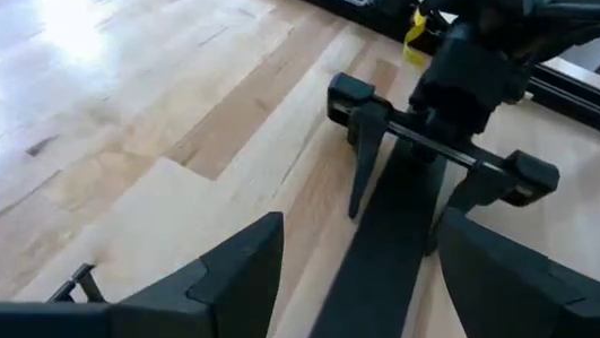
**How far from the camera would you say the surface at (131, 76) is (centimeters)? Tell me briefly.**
Around 33.9 centimeters.

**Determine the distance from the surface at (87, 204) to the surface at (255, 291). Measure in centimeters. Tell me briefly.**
Around 21.5 centimeters, point to point.

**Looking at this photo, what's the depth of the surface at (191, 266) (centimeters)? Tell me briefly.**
Somewhere near 7.3 centimeters.

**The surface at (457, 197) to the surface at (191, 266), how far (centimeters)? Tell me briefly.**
Around 25.4 centimeters.

